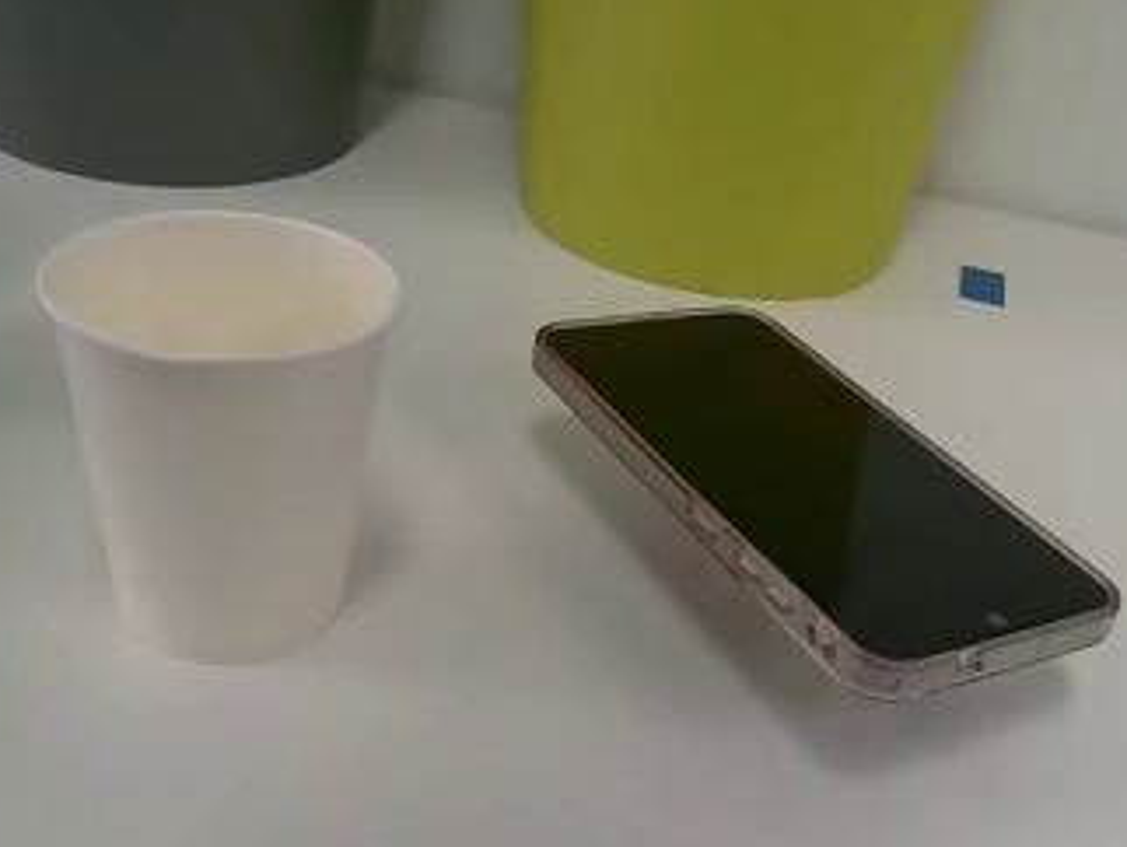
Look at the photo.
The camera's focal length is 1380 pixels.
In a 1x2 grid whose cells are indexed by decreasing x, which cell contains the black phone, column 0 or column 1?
column 0

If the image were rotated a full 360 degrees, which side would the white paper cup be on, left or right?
left

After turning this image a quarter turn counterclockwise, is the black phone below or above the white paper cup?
above

